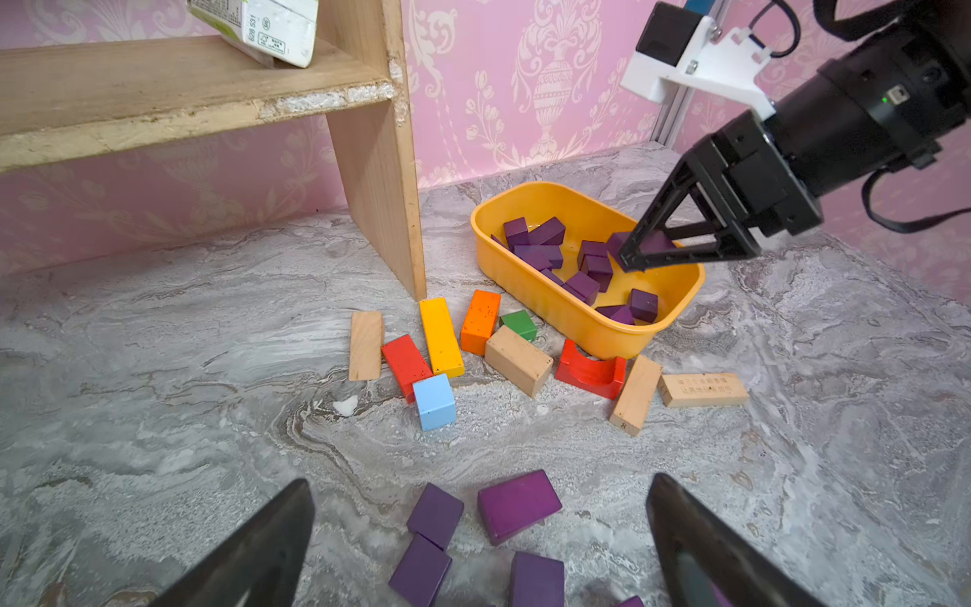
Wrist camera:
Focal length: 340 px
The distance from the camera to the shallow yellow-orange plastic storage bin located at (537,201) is 48 centimetres.
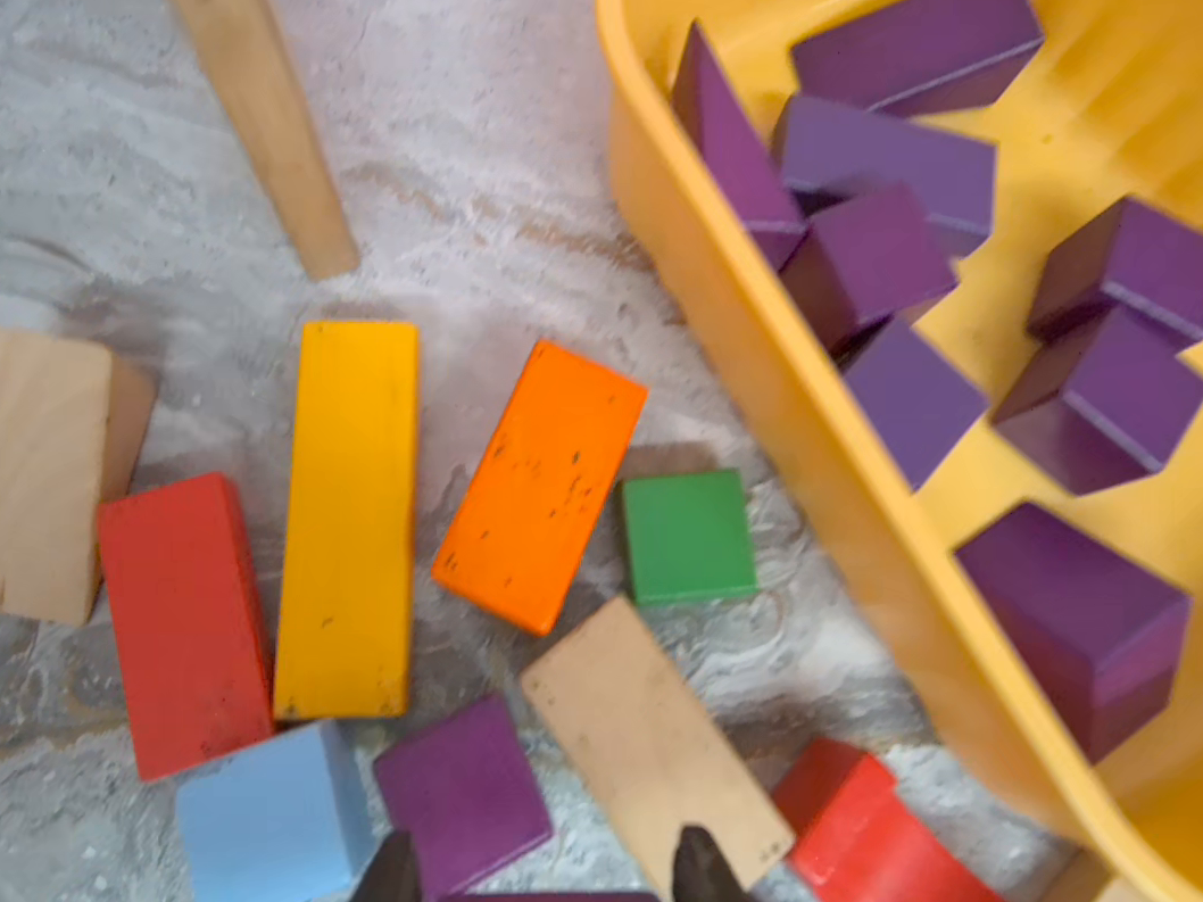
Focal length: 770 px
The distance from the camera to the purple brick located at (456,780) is 16 centimetres.
